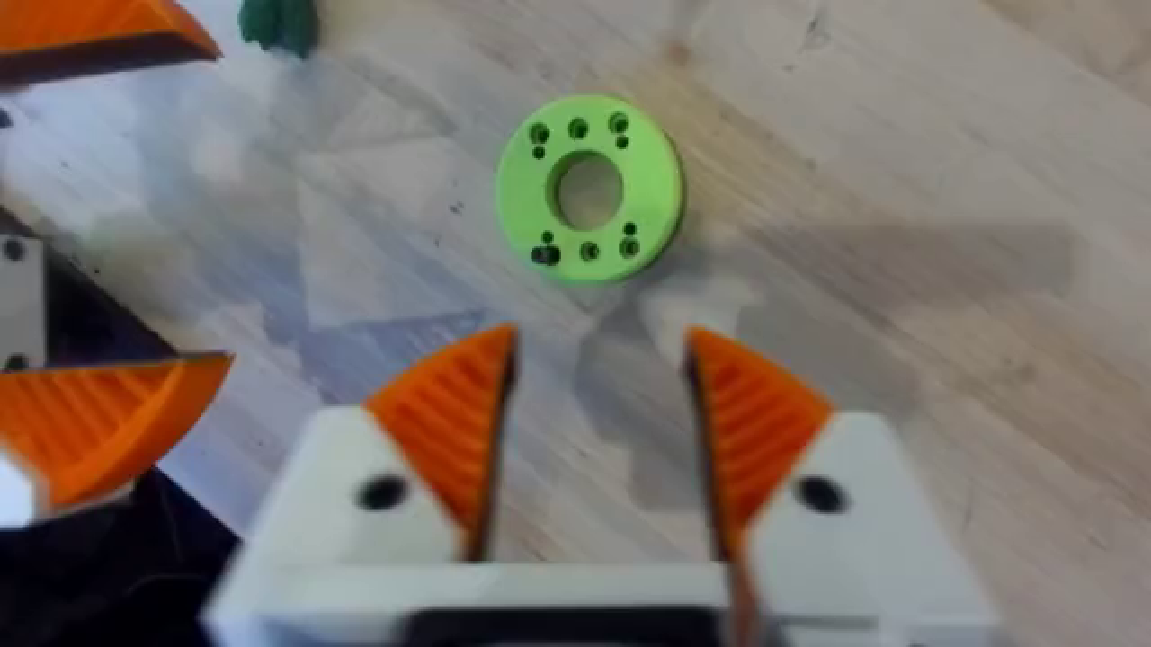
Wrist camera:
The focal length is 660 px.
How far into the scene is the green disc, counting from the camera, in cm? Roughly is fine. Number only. 31
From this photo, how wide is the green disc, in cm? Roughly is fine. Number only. 9
